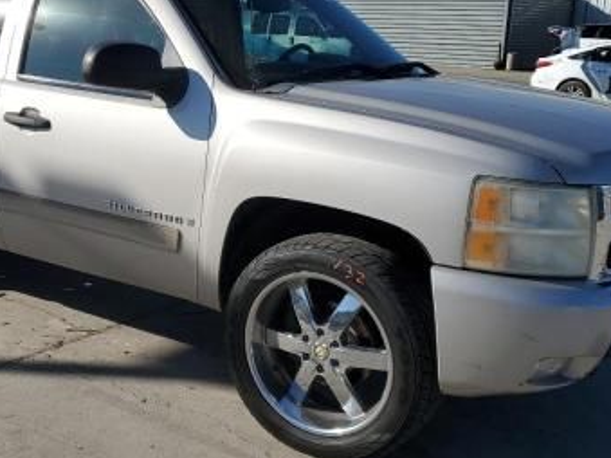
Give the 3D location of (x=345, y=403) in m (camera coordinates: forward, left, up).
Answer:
(3.55, -0.15, -0.65)

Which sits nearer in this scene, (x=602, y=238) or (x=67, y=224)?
(x=602, y=238)

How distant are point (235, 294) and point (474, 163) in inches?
42.3

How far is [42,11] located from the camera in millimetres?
4257

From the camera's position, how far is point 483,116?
3525 mm

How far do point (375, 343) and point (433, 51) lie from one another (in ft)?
108

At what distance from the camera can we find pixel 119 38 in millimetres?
4016

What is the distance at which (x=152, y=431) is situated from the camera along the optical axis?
12.2 ft

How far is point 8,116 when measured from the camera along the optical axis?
4164 mm

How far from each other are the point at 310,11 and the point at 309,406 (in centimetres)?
198

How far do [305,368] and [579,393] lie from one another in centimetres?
148

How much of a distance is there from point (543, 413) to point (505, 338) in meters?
1.20

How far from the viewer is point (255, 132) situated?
11.6ft

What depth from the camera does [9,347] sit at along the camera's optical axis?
4.48 metres

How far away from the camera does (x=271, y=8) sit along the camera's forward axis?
4.40 m

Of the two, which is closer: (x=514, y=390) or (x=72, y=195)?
(x=514, y=390)

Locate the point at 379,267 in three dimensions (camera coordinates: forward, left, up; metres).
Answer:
(3.32, -0.26, -0.14)

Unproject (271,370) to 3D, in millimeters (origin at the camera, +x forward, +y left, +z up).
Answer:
(3693, 137, -558)

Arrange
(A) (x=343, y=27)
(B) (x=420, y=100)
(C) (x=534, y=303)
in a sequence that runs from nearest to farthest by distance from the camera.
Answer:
1. (C) (x=534, y=303)
2. (B) (x=420, y=100)
3. (A) (x=343, y=27)

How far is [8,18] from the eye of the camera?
434 centimetres

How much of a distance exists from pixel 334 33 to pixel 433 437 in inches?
76.6

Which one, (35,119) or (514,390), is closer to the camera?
(514,390)

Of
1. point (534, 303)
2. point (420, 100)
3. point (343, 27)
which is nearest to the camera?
point (534, 303)
